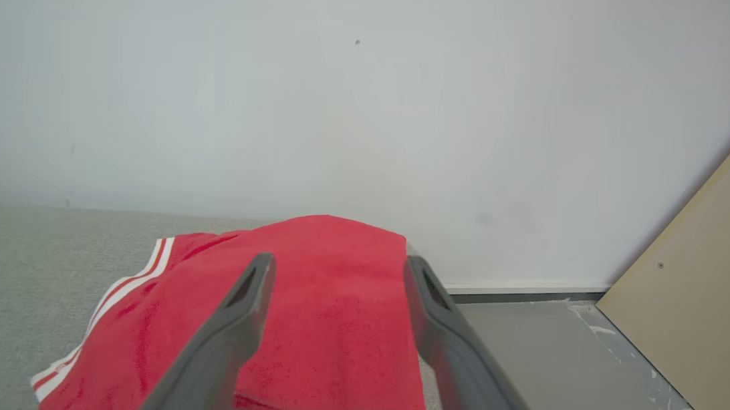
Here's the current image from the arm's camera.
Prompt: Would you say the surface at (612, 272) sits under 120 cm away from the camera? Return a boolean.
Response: true

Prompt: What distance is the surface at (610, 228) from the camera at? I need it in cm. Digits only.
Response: 77.8

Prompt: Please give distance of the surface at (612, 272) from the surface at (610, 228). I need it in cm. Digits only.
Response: 17.7

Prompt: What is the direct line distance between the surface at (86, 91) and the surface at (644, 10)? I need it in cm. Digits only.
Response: 80.1

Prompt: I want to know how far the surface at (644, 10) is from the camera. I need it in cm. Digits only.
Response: 52.7

